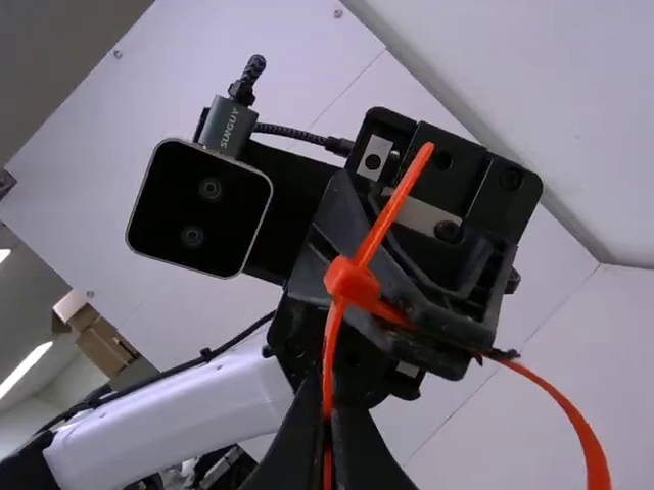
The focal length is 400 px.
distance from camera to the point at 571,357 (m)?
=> 0.660 m
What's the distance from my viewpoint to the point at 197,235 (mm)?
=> 139 mm
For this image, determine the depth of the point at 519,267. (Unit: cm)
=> 79.0 cm
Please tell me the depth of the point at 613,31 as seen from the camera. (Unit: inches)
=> 17.0 in
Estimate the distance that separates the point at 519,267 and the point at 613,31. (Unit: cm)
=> 45.7 cm
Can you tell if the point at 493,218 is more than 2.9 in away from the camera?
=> yes
